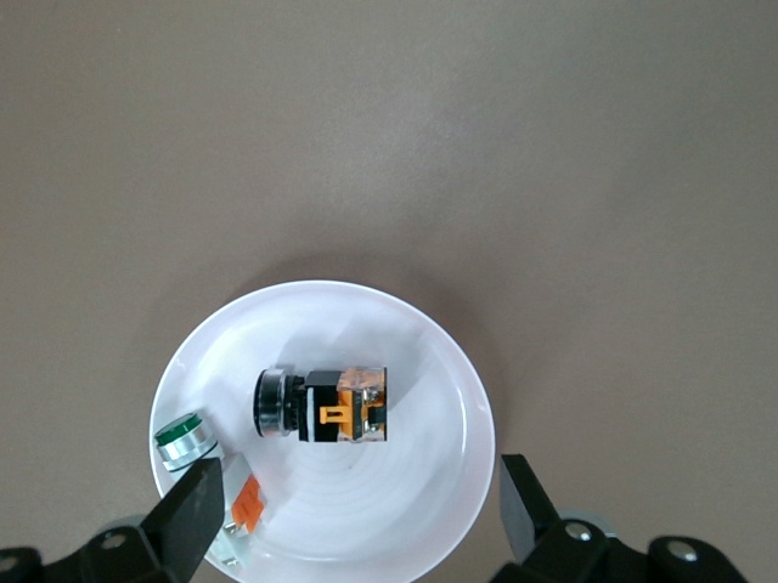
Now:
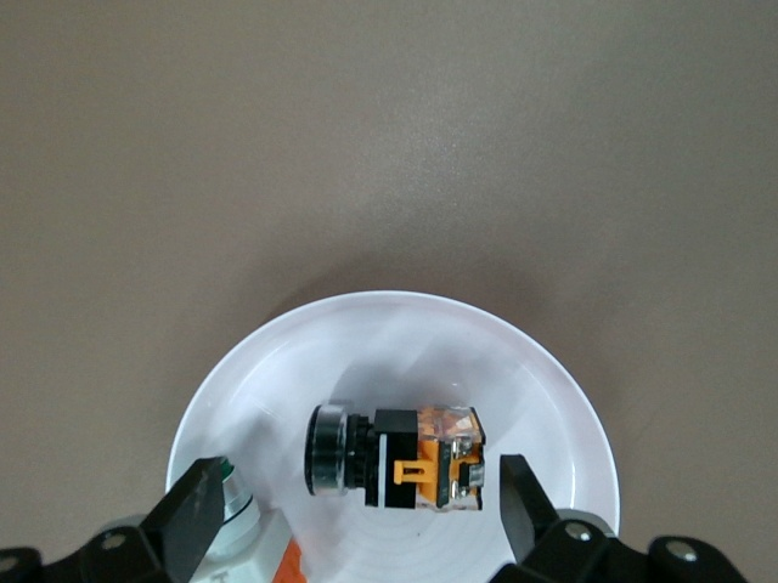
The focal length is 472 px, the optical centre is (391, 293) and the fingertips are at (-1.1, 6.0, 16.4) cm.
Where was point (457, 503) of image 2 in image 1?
[369, 436]
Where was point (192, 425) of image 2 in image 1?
[168, 389]
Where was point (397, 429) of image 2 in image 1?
[321, 383]
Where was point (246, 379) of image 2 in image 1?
[209, 351]
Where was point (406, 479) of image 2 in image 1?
[329, 420]
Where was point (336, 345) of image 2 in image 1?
[279, 322]
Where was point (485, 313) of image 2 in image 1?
[391, 297]
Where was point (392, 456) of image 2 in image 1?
[317, 403]
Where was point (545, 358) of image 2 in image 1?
[438, 332]
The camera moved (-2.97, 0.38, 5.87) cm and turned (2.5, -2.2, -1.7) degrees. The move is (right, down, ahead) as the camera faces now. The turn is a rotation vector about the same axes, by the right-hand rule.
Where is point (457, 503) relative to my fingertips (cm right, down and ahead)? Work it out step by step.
In image 1: (369, 436)
Lens distortion: small
Without the rotation = (369, 436) rotated by (-2.5, 2.2, 1.7) degrees = (382, 458)
Shift in x = 382 - 457 = -75 px
Pixels from centre = 382 - 391 = -9 px
Depth = (focal length · move right - pixels from centre · move ahead) / shift = (472 · (-2.97) - (-9) · 5.87) / (-75) = (-1401.84 - (-52.83)) / (-75) = -1349.01 / (-75) = 18.0 cm
Right of the camera = (x - centre x) · depth / focal length = (457 - 391) · 18.0 / 472 = 2.5 cm
Down from the camera = (y - centre y) · depth / focal length = (503 - 293) · 18.0 / 472 = 8.0 cm
From the fingertips = (right, down, depth) - fingertips = (2.5, 8.0, 18.0) - (-1.1, 6.0, 16.4) = (3.6, 2.0, 1.6) cm
Between the fingers? no
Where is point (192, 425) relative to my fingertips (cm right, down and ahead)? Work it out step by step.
In image 1: (168, 389)
Lens distortion: small
Without the rotation = (168, 389) rotated by (-2.5, 2.2, 1.7) degrees = (185, 402)
Shift in y = 402 - 425 = -23 px
Pixels from centre = 402 - 293 = 109 px
Depth = (focal length · move down - pixels from centre · move ahead) / shift = (472 · 0.38 - 109 · 5.87) / (-23) = (179.36 - 639.83) / (-23) = -460.47 / (-23) = 20.0 cm
Right of the camera = (x - centre x) · depth / focal length = (192 - 391) · 20.0 / 472 = -8.4 cm
Down from the camera = (y - centre y) · depth / focal length = (425 - 293) · 20.0 / 472 = 5.6 cm
From the fingertips = (right, down, depth) - fingertips = (-8.4, 5.6, 20.0) - (-1.1, 6.0, 16.4) = (-7.3, -0.4, 3.6) cm
Between the fingers? no
